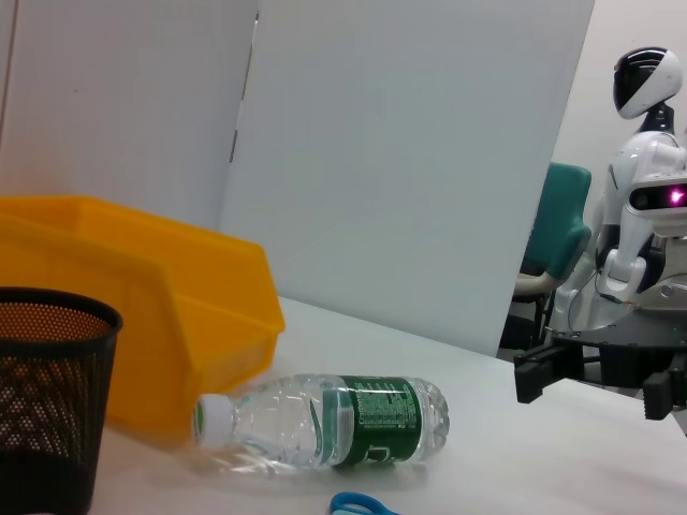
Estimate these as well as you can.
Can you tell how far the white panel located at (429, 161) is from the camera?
About 0.807m.
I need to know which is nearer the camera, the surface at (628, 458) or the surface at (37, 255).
The surface at (37, 255).
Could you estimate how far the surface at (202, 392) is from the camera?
About 0.428m.
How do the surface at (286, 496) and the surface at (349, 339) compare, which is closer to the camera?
The surface at (286, 496).
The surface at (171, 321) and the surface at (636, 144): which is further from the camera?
The surface at (636, 144).
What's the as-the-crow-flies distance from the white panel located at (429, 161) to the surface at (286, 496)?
About 0.506m.
